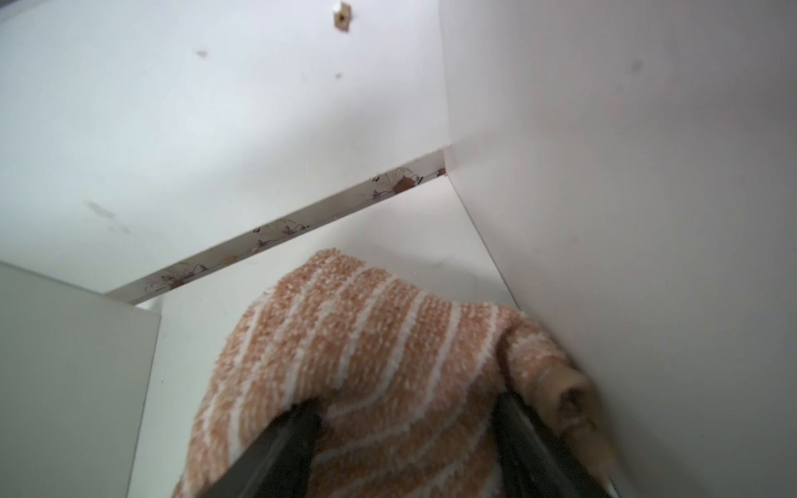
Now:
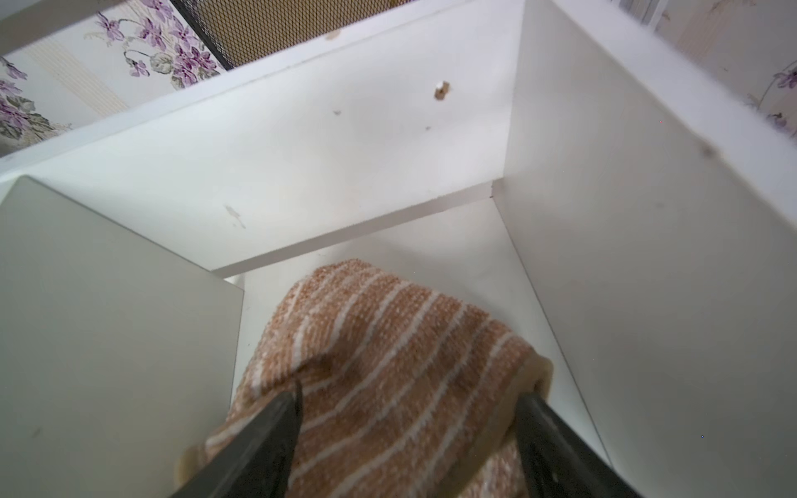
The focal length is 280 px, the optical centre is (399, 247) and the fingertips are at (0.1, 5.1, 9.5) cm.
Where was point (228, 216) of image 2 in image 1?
[97, 216]
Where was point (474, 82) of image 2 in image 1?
[383, 6]
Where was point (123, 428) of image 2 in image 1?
out of view
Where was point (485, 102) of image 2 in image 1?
[402, 33]
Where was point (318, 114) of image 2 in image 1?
[176, 58]
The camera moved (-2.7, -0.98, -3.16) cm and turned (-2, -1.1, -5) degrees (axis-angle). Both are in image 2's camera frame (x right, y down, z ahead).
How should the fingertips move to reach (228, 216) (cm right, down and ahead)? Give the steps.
Match in image 1: (97, 216)
Lens distortion: small
Without the rotation = (97, 216) rotated by (2, 1.1, 5) degrees = (111, 181)
Parallax in x = 111 - 228 = -117 px
Pixels from centre = 111 - 399 = -288 px
Depth = (focal length * move right - pixels from centre * move ahead) / parallax = (280 * (-2.7) - (-288) * (-3.16)) / (-117) = (-756 - 910.08) / (-117) = -1666.08 / (-117) = 14.2 cm
Right of the camera = (x - centre x) * depth / focal length = (228 - 399) * 14.2 / 280 = -8.7 cm
Down from the camera = (y - centre y) * depth / focal length = (216 - 247) * 14.2 / 280 = -1.6 cm
Offset = (right, down, depth) - fingertips = (-8.7, -1.6, 14.2) - (0.1, 5.1, 9.5) = (-8.8, -6.7, 4.7) cm
Between the fingers? no
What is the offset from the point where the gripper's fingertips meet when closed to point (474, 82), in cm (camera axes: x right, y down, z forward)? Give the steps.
Match in image 1: (383, 6)
Lens distortion: small
Without the rotation = (383, 6) rotated by (2, 1.1, 5) degrees = (410, -12)
Parallax in y = -12 - 82 = -94 px
Pixels from centre = -12 - 247 = -259 px
Depth = (focal length * move down - pixels from centre * move ahead) / parallax = (280 * (-0.98) - (-259) * (-3.16)) / (-94) = (-274.4 - 818.44) / (-94) = -1092.84 / (-94) = 11.6 cm
Right of the camera ≈ 3.1 cm
Down from the camera ≈ -6.4 cm
Offset = (right, down, depth) - fingertips = (3.1, -6.4, 11.6) - (0.1, 5.1, 9.5) = (3.0, -11.5, 2.1) cm
Between the fingers? no
